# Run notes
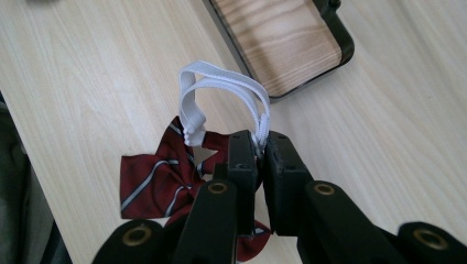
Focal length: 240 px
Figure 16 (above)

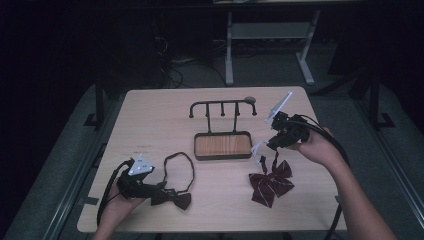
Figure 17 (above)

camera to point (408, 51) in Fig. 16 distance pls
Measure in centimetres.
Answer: 24.7
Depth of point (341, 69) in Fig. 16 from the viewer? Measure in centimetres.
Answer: 24.6
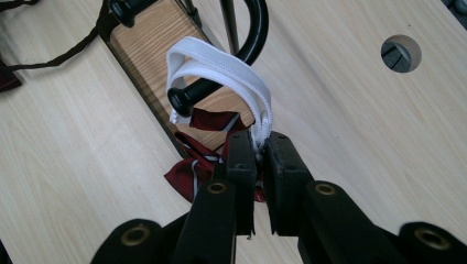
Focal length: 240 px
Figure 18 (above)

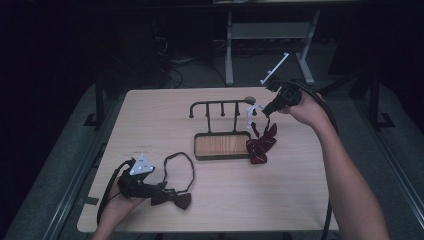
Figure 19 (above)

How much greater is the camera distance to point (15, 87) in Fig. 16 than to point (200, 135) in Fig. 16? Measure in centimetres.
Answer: 7.9
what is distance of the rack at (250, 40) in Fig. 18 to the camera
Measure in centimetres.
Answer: 7.9
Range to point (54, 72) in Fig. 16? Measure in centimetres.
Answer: 24.4
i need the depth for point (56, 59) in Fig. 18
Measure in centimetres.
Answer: 28.5
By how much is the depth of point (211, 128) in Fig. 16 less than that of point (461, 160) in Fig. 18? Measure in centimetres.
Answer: 3.7
